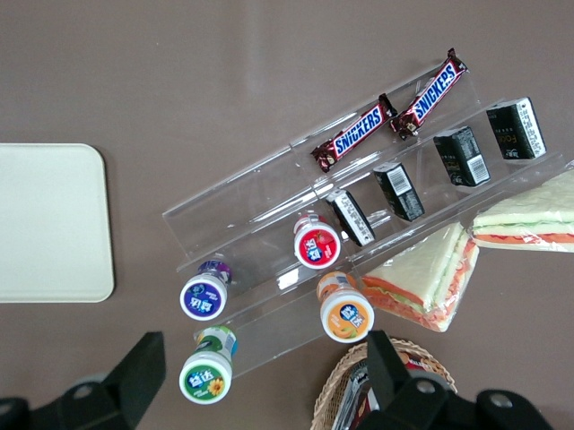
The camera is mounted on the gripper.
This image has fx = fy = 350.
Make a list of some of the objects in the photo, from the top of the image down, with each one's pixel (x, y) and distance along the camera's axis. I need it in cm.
- black box: [514, 124], 42.7 cm
- chocolate bar: [407, 124], 50.8 cm
- chocolate bar: [327, 154], 51.4 cm
- black box: [461, 156], 42.6 cm
- black box: [396, 185], 42.4 cm
- wrapped sandwich: [541, 218], 36.2 cm
- chocolate bar: [352, 219], 43.0 cm
- clear plastic tray: [246, 221], 57.2 cm
- white board: [55, 236], 57.1 cm
- wrapped sandwich: [424, 284], 34.8 cm
- wicker basket: [326, 406], 57.7 cm

